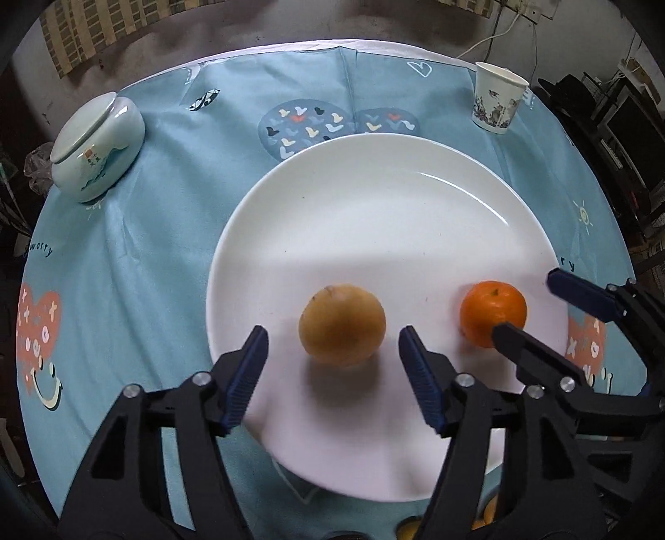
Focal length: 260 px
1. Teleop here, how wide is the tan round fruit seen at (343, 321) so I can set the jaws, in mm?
41 mm
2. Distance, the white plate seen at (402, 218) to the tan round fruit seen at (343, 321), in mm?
106 mm
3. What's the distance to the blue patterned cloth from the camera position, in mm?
157 mm
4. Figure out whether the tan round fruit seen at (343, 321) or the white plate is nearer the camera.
the tan round fruit
